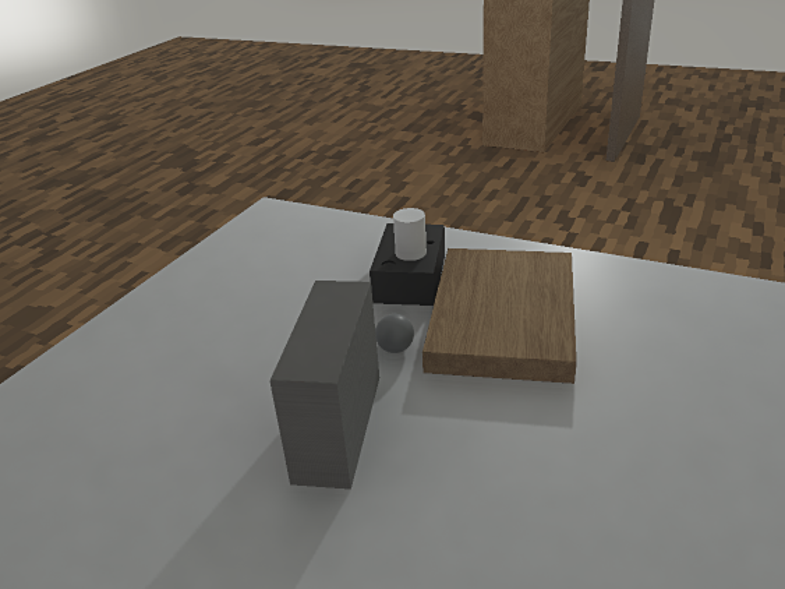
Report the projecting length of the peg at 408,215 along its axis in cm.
roughly 5.7 centimeters
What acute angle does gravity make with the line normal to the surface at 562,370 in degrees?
roughly 90°
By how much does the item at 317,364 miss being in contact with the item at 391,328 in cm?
roughly 3.4 centimeters
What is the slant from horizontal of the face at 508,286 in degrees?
roughly 0°
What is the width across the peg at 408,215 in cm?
roughly 4.2 centimeters
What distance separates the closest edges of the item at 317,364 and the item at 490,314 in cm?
roughly 5.0 centimeters
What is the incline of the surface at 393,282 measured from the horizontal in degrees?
roughly 90°
